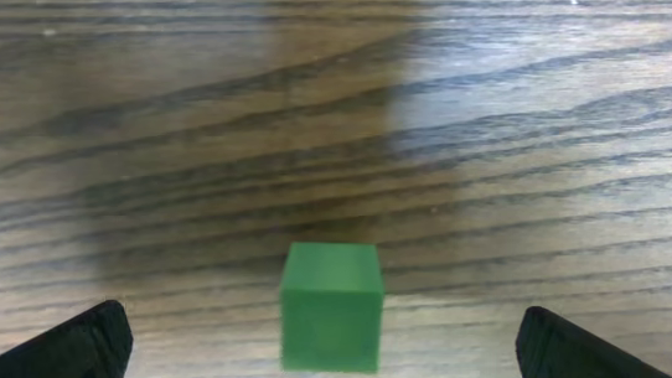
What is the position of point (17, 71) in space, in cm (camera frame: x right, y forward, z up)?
(-8.6, 10.7, 3.2)

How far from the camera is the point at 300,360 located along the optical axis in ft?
0.329

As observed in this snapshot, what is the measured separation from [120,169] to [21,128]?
1.16 inches

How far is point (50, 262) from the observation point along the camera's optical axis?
0.124 metres

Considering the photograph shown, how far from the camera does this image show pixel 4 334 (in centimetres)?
13.2

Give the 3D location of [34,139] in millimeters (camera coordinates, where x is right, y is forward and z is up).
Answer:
(-86, 113, 14)

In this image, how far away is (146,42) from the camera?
10.5cm

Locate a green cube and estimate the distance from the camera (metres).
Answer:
[332,309], 0.097 metres

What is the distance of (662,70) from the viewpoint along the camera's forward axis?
10.7 centimetres

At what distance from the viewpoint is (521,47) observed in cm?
10.6

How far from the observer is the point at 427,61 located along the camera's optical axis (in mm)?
107

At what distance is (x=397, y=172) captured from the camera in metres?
0.116

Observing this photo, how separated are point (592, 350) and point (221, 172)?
96 millimetres

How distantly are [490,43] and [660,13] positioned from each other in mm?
41

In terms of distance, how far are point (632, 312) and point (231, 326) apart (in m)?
0.129
